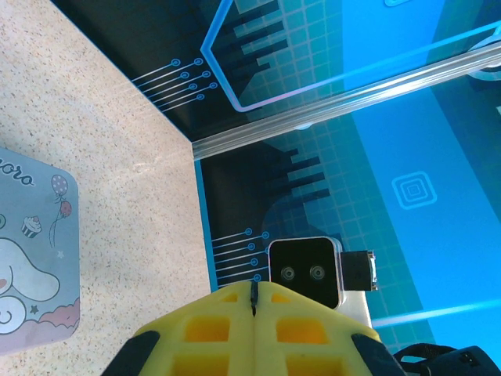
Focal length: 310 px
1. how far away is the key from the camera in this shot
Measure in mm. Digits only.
79
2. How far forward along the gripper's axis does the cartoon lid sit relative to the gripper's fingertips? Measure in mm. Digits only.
88
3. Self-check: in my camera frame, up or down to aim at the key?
up
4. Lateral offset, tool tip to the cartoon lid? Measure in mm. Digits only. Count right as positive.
-149
